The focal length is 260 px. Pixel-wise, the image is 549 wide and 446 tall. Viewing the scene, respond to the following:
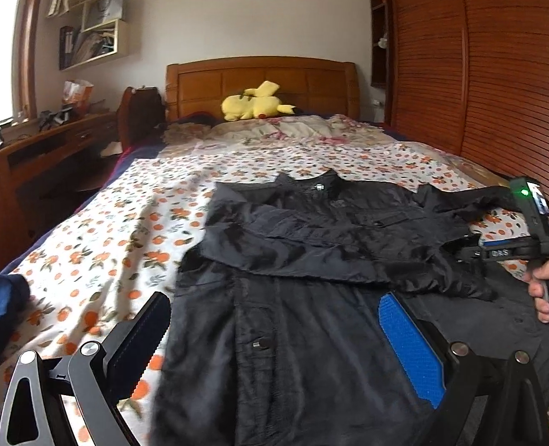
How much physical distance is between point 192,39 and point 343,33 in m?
1.203

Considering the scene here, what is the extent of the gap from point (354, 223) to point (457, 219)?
0.231 meters

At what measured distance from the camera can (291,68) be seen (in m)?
1.680

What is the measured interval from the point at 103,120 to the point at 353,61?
2002mm

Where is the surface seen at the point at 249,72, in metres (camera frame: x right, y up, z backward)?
(-0.187, 1.102, -1.648)

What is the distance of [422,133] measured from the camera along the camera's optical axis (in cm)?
127.7

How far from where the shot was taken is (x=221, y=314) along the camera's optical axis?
0.283 m

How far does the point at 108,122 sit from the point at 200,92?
28.63 inches

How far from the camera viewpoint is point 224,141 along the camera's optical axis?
1291 millimetres

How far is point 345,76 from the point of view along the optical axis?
5.735 feet

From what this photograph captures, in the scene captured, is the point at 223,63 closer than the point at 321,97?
Yes

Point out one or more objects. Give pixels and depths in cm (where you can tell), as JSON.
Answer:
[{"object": "wooden desk", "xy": [6, 175]}, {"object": "wardrobe", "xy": [506, 67]}, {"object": "black jacket", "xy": [310, 259], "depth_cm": 37.3}, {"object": "yellow plush toy", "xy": [254, 106], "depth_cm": 156.5}, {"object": "bed", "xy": [119, 234], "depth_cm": 45.6}]

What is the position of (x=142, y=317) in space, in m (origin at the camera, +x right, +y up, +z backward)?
(-0.051, -0.037, -0.085)

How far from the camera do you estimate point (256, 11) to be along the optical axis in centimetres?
147.9

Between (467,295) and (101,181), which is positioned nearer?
(467,295)

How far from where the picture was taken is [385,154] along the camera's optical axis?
98.7 centimetres

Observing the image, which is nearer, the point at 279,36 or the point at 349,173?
the point at 349,173

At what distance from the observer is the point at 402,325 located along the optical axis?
0.089 m
